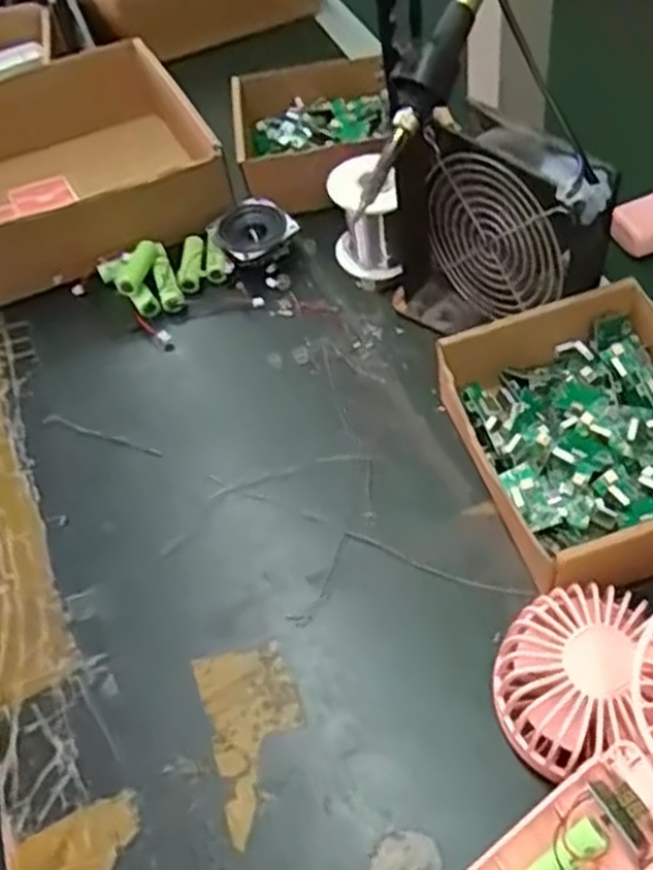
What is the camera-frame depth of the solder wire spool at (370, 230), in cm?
58.7
